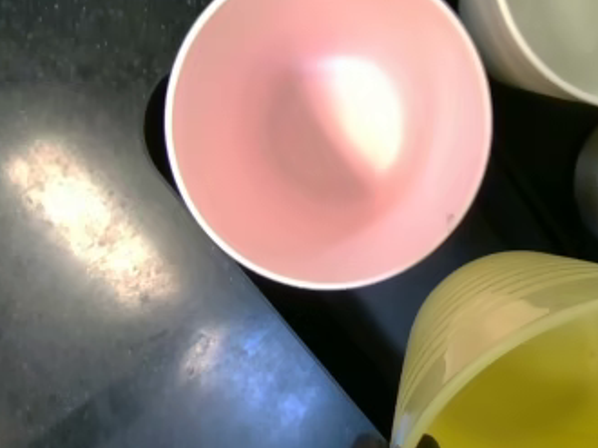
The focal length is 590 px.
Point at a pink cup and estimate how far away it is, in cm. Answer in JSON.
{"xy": [328, 107], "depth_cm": 20.5}
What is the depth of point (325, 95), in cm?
20.4
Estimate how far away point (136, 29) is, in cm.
20.9
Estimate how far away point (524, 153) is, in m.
0.23
